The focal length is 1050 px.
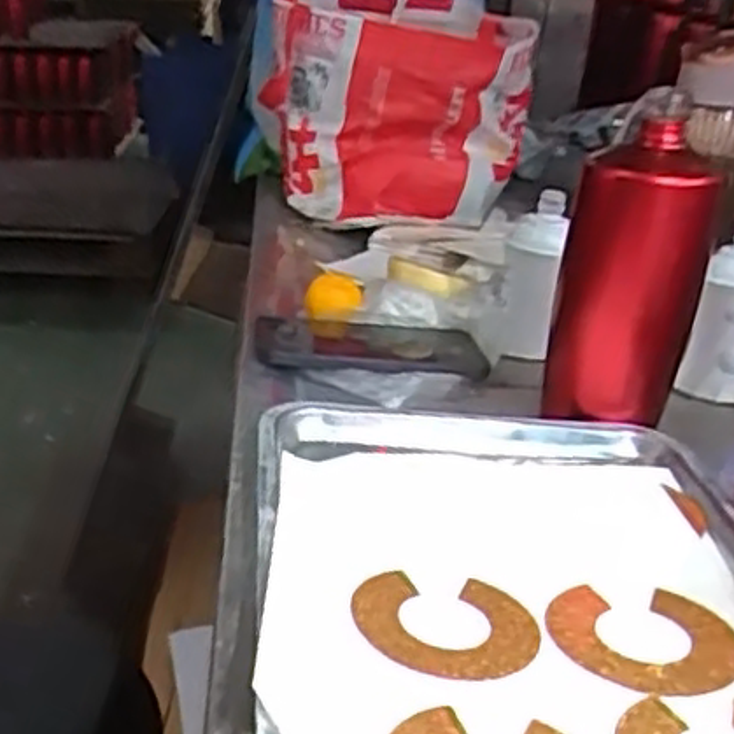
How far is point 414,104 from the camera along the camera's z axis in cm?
108.2

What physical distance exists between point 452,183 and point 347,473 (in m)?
0.638

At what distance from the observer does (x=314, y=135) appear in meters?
1.104

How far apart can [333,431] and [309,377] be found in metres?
0.106

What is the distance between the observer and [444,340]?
0.827m

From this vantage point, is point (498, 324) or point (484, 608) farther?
point (498, 324)

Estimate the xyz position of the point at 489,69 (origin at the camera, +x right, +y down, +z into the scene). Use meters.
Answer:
(0.113, -0.279, 1.049)

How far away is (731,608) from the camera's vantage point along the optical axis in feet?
1.690

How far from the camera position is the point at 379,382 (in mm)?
731

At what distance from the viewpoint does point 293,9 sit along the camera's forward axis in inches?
44.72

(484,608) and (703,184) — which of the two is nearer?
(484,608)

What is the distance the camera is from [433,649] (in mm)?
455

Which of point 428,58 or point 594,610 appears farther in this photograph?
point 428,58

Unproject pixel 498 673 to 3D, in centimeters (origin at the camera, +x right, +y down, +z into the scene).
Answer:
(5.6, 13.1, 44.8)

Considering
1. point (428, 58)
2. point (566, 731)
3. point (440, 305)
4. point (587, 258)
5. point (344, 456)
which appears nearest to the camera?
point (566, 731)

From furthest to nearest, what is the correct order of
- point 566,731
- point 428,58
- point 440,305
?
point 428,58
point 440,305
point 566,731

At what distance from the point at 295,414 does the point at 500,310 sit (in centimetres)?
26.1

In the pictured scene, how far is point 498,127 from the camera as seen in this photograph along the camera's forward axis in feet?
3.715

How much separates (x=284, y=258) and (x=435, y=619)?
68.5cm

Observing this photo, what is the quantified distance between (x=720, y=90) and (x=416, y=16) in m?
0.480

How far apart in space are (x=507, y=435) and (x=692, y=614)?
174 millimetres

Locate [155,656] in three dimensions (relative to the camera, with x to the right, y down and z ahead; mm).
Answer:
(-270, 370, 1303)

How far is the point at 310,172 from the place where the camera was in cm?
113.2
